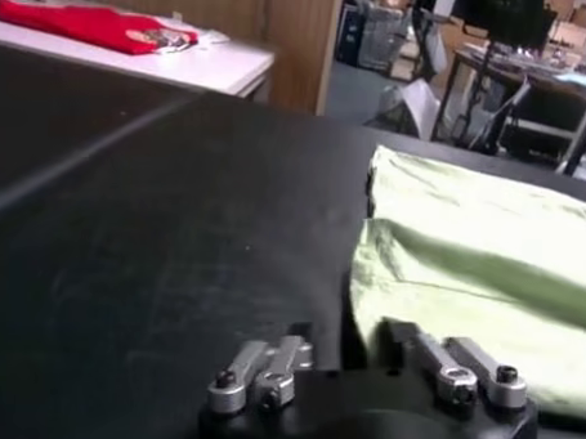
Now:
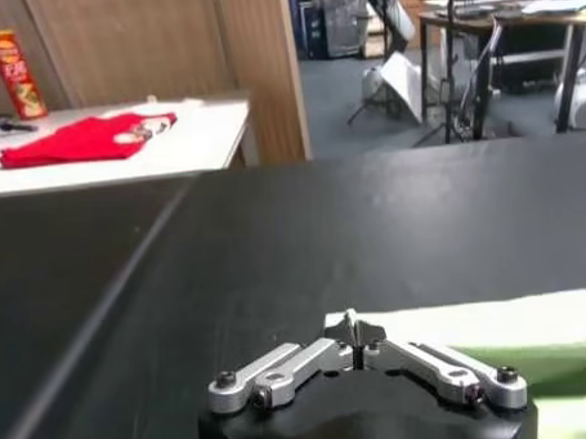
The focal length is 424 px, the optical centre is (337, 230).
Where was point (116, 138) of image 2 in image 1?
[128, 32]
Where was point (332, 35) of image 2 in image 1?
[366, 45]
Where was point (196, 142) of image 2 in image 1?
[211, 67]
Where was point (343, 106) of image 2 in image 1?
[357, 111]
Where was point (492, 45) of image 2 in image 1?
[516, 100]
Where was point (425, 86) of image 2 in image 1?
[439, 121]
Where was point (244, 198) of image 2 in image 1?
[247, 125]
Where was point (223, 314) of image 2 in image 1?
[193, 214]
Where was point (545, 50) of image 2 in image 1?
[557, 128]
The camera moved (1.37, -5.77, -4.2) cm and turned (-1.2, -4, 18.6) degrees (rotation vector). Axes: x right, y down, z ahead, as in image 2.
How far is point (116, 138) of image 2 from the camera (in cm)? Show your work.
In image 1: (128, 32)
Lens distortion: small
With the camera's turn undone = (128, 32) rotated by (1.2, 4, -18.6) degrees = (110, 99)
Shift in y = 99 − 138 = -39 px
Pixels from centre = 99 − 230 = -131 px
Depth = (focal length × move down − pixels from centre × move ahead) ÷ shift = (424 × (-5.77) − (-131) × (-4.2)) ÷ (-39) = (-2446.48 − 550.2) ÷ (-39) = -2996.68 ÷ (-39) = 76.8 cm
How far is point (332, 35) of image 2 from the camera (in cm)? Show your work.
In image 1: (366, 45)
Lens distortion: small
With the camera's turn undone = (366, 45) rotated by (1.2, 4, -18.6) degrees = (333, 30)
Shift in y = 30 − 35 = -5 px, too small to triangulate
Estimated depth ≈ 589.0 cm
